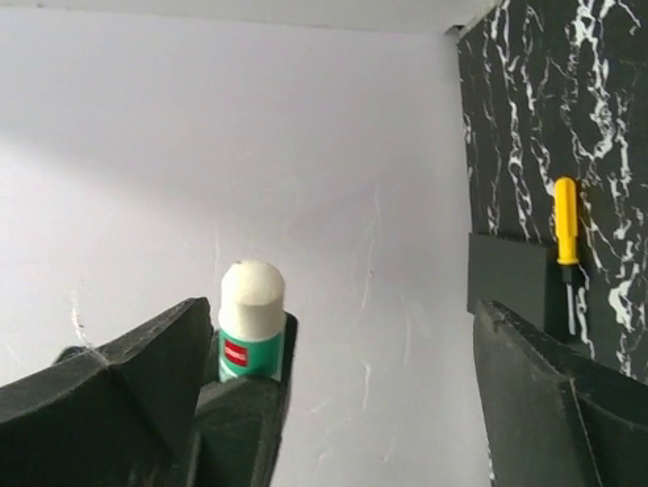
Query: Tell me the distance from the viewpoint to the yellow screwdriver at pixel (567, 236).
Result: approximately 0.521 meters
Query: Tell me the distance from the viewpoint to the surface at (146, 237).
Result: approximately 0.688 meters
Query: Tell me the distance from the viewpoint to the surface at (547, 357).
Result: approximately 0.098 meters
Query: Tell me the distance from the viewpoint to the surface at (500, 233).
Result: approximately 0.664 meters
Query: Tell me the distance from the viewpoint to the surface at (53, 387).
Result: approximately 0.091 meters
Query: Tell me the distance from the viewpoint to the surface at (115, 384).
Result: approximately 0.095 meters
